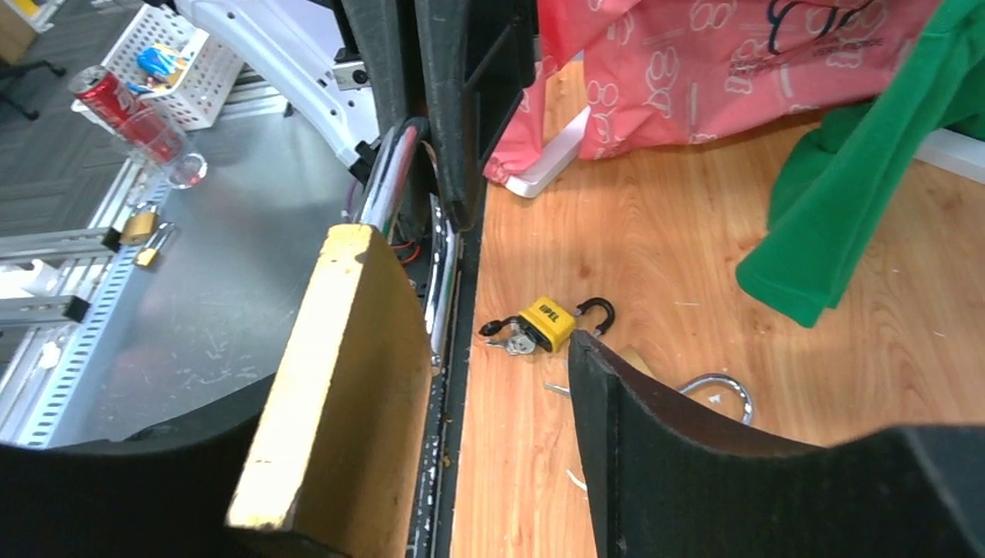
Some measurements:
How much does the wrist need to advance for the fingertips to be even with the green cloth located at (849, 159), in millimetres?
approximately 122 millimetres
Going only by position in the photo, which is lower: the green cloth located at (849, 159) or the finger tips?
the finger tips
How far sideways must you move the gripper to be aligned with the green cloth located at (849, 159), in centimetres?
right: 18.4 centimetres
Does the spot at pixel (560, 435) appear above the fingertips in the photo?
no
